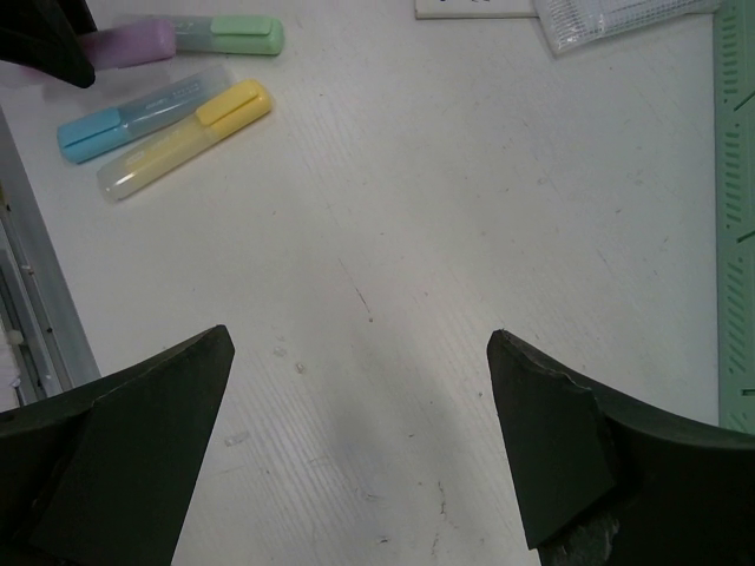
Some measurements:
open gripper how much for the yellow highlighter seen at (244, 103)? 2.2 centimetres
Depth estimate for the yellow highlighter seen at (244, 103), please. 28.7 centimetres
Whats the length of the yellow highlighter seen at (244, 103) 11.9 centimetres
